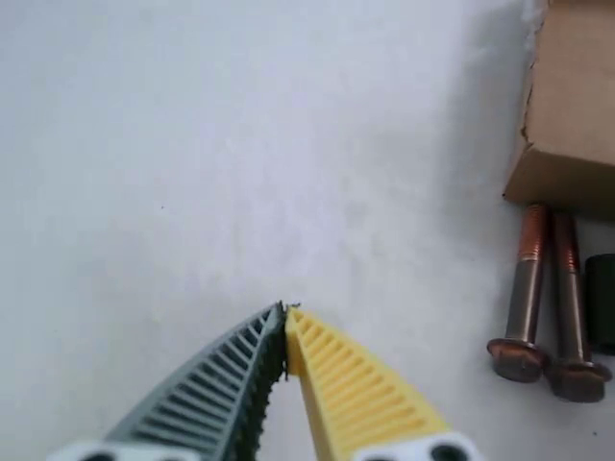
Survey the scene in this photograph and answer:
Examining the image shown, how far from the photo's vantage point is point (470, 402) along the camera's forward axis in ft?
0.523

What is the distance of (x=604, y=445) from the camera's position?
0.483 ft

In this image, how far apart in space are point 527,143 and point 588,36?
11.0 cm

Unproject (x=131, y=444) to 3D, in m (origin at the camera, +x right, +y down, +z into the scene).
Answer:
(-0.032, 0.038, 0.079)

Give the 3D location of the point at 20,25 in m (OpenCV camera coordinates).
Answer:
(-0.205, -0.146, 0.307)

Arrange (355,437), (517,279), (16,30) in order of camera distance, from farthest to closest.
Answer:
(16,30), (517,279), (355,437)

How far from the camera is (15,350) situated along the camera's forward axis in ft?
0.639

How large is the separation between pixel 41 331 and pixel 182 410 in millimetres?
146

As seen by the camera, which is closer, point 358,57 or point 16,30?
point 358,57

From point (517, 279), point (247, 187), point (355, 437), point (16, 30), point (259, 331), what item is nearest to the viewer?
point (355, 437)

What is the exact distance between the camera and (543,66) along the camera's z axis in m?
0.216

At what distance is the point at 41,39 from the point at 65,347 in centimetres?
22.2

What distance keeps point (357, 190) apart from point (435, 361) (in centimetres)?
8.5

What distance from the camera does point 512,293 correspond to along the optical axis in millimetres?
167

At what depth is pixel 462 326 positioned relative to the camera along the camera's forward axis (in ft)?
0.565

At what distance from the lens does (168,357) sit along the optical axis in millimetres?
183

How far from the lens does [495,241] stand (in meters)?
0.187

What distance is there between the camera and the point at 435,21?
9.90 inches

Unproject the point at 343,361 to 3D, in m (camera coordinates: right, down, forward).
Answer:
(0.009, 0.032, 0.107)

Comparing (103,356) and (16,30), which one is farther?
(16,30)

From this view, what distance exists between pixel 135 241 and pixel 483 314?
16.1cm

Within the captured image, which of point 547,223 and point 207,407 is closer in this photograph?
point 207,407
